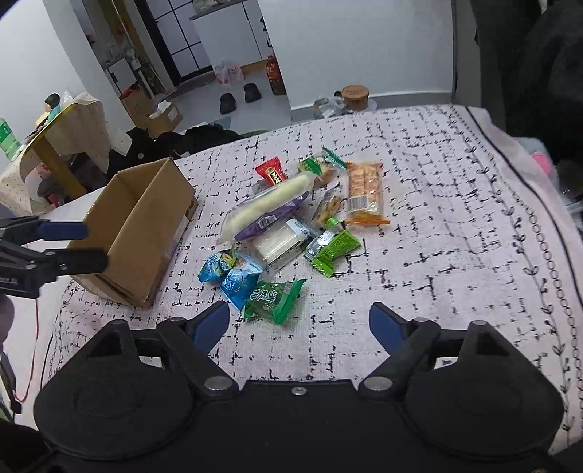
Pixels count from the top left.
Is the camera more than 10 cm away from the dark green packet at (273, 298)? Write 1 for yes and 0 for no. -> 1
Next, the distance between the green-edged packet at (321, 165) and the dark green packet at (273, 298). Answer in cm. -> 20 cm
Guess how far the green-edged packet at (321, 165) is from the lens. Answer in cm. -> 37 cm
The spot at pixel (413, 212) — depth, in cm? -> 29 cm
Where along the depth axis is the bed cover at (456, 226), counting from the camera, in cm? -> 27 cm
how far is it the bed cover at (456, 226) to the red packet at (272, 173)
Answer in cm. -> 24 cm
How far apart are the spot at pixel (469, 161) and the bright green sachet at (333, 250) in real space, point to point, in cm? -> 24 cm
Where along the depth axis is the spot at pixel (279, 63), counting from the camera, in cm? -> 116 cm
